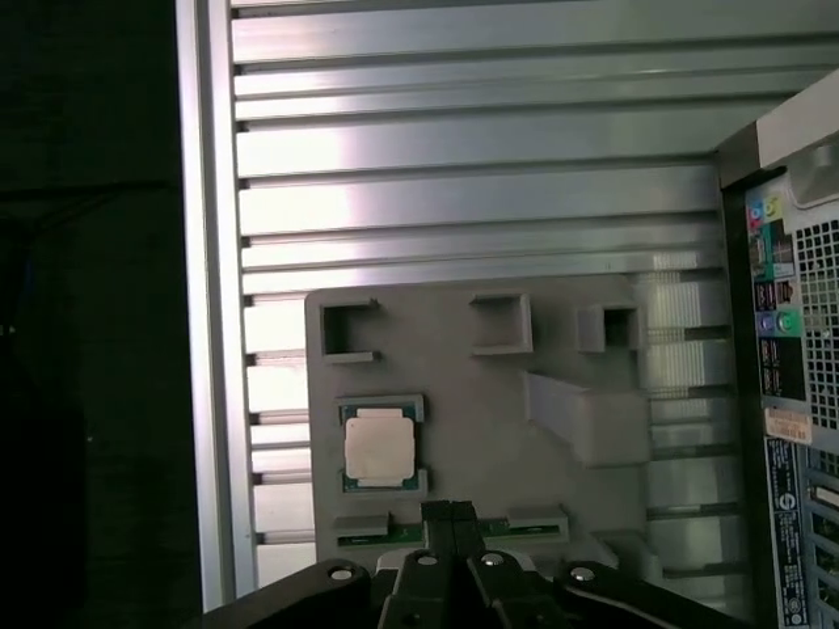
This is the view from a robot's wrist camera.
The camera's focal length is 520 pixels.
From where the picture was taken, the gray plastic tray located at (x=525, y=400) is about 13.5 inches away.
